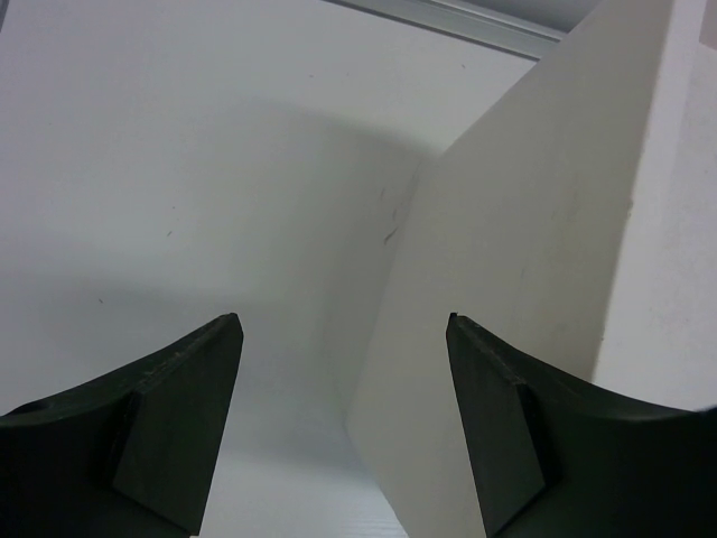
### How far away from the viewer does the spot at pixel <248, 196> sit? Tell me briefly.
Maybe 38.0cm.

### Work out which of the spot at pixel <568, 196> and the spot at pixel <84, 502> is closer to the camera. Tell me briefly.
The spot at pixel <84, 502>, I think.

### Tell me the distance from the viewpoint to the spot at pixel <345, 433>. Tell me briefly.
About 37.2cm from the camera.

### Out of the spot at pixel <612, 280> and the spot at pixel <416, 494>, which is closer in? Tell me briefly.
The spot at pixel <612, 280> is nearer.

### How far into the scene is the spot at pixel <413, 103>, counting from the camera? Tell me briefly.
It's about 41.9cm away.

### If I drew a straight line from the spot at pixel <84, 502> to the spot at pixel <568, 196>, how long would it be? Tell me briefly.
Roughly 16.3cm.

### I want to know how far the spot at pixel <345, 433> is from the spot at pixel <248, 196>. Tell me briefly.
It's about 21.9cm.

